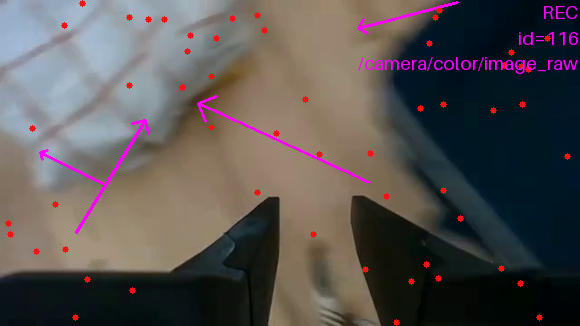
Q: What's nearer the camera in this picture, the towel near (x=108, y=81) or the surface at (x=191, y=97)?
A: The towel near (x=108, y=81).
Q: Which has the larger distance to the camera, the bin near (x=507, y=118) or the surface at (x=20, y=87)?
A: The bin near (x=507, y=118).
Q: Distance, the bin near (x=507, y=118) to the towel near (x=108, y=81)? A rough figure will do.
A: Around 37 cm.
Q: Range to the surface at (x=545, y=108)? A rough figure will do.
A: Around 28 cm.
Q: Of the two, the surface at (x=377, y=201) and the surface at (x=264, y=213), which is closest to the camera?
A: The surface at (x=264, y=213).
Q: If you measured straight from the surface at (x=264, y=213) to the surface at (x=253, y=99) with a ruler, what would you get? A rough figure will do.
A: Around 25 cm.
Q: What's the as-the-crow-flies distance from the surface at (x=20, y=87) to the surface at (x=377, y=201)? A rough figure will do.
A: Around 33 cm.
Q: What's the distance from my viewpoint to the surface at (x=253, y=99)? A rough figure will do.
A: Around 32 cm.
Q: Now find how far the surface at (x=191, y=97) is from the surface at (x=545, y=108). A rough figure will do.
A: Around 35 cm.
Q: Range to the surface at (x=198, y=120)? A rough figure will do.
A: Around 32 cm.
